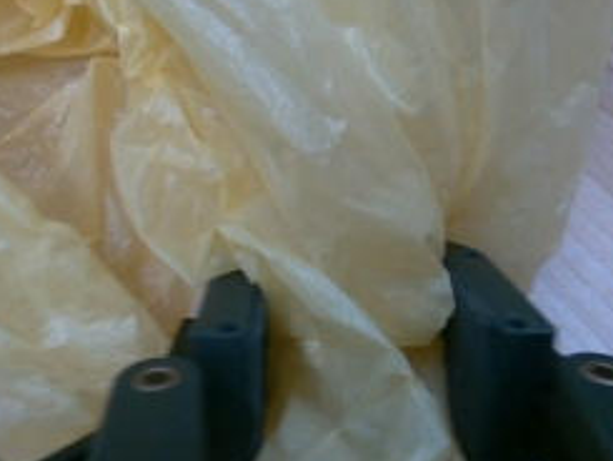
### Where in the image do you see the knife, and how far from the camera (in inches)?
I can't see the knife here.

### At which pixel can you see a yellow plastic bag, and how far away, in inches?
<21, 199>, 4.3 inches

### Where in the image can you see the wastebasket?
This photo doesn't show any wastebasket.

